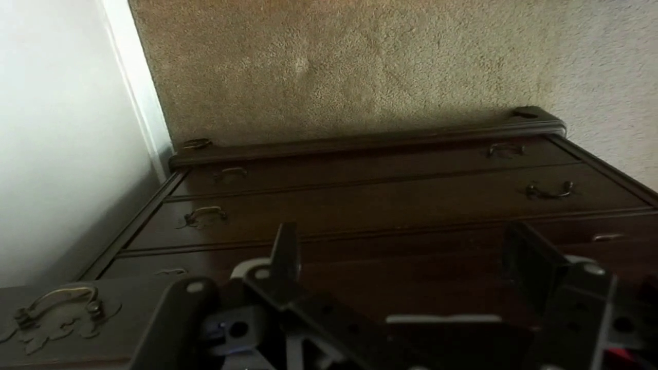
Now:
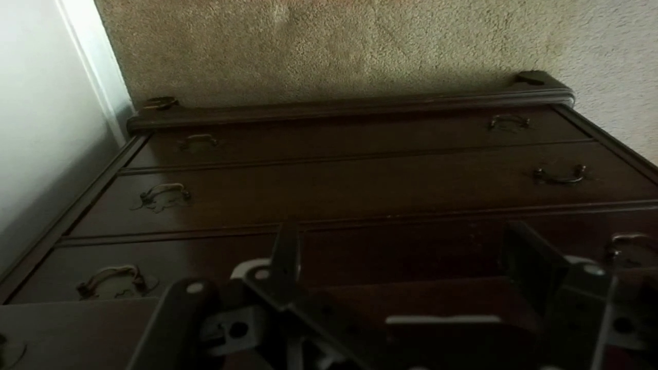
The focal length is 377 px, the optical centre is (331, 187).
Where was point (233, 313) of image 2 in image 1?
on the gripper
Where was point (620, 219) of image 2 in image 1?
[602, 223]
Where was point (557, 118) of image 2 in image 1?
[549, 145]
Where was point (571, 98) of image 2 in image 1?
[563, 129]
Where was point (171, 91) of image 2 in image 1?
[206, 133]
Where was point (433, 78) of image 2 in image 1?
[437, 116]
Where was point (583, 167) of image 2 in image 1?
[570, 184]
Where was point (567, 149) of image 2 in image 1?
[558, 170]
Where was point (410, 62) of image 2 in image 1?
[415, 102]
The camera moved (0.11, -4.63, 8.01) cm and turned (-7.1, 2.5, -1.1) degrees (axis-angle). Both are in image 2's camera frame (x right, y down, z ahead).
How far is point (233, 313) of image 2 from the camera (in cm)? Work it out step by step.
Same point in image 1: it moves with the camera, so can't triangulate
Depth by eye ~ 11.0 cm
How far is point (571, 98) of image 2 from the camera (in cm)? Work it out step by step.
Same point in image 1: (563, 129)
Lens distortion: small
Corrected for the turn = (563, 129) rotated by (7.1, -2.5, 1.1) degrees = (548, 87)
Disparity in x = 548 - 571 = -23 px
Pixels from centre = 548 - 331 = 217 px
Depth = (focal length * move right - pixels from centre * move ahead) / disparity = (377 * 0.11 - 217 * 8.01) / (-23) = (41.47 - 1738.17) / (-23) = -1696.7 / (-23) = 73.8 cm
